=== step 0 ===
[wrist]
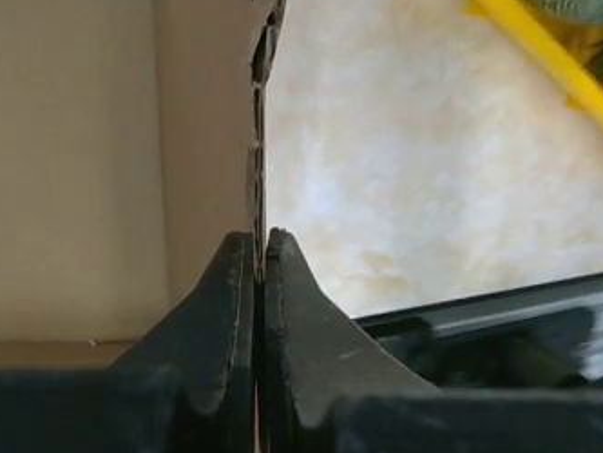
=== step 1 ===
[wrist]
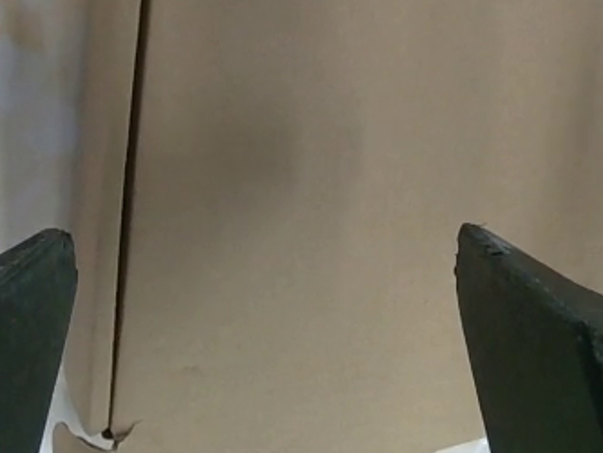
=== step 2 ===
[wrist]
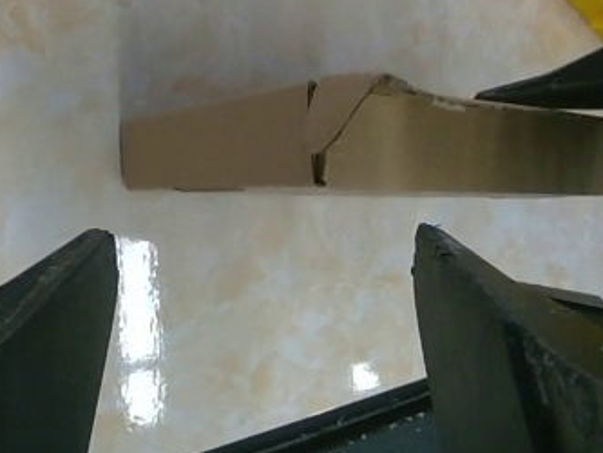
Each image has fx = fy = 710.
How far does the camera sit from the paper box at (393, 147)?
~18.7 cm
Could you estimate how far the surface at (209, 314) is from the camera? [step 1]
~17.8 cm
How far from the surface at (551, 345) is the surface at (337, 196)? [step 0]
~27.4 cm
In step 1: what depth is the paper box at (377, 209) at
~19.4 cm
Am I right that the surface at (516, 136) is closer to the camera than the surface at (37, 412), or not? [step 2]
no
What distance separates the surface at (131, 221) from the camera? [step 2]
~31.7 cm
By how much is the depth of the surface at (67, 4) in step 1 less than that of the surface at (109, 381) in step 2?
15.7 cm
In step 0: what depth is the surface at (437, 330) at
~55.1 cm
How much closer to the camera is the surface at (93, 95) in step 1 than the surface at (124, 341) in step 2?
15.8 cm
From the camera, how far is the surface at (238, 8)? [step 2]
~33.6 cm
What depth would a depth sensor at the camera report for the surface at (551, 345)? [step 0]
~61.9 cm
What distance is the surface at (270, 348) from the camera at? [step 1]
~19.2 cm
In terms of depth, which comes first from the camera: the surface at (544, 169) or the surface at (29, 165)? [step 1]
the surface at (29, 165)
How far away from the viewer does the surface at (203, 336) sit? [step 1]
~18.0 cm
